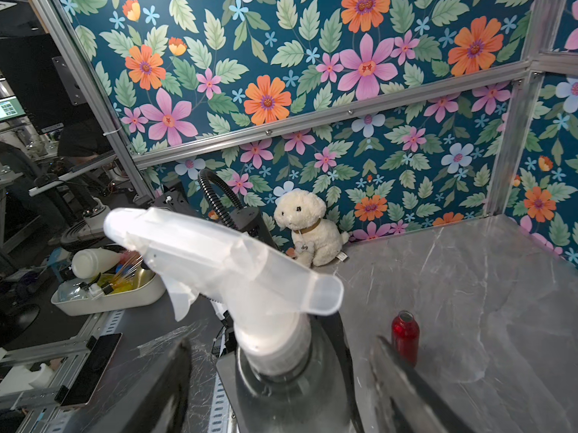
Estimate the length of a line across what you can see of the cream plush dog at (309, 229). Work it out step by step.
Real size ≈ 22.7 cm
Edges: (283, 195), (332, 260)
Apparent size = √((332 − 283)² + (260 − 195)²) = 81 px
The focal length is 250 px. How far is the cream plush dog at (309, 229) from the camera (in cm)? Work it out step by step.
Depth = focal length × real size / apparent size = 250 × 22.7 / 81 = 70.1 cm
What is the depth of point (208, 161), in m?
0.720
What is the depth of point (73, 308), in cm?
78.2
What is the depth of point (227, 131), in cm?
67.1
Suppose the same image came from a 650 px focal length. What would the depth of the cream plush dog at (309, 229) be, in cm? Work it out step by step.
Depth = focal length × real size / apparent size = 650 × 22.7 / 81 = 182.2 cm
